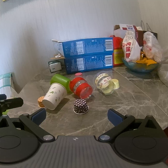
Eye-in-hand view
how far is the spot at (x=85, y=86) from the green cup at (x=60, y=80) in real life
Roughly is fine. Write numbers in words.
Twelve centimetres.
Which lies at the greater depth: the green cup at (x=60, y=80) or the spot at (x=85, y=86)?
The green cup at (x=60, y=80).
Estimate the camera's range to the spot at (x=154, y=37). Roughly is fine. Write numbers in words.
Thirty-six centimetres.
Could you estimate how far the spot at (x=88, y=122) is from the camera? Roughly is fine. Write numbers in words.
Twenty-five centimetres.
